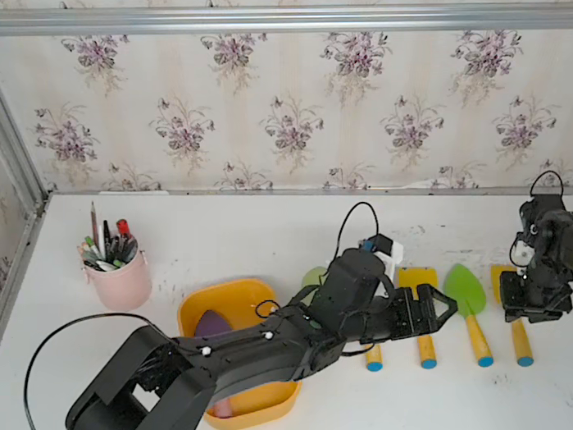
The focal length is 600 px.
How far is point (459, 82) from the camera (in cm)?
109.7
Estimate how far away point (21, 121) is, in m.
1.13
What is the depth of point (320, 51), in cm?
104.2
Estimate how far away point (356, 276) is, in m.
0.70
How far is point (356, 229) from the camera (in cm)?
73.2
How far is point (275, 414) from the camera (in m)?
0.89
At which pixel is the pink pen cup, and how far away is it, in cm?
(113, 263), 95.8 cm
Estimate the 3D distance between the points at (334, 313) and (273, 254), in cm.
43.0
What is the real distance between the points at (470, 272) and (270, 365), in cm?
58.3
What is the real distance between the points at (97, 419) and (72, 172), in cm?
82.2
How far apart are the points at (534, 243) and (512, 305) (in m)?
0.14
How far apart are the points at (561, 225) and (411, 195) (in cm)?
51.8
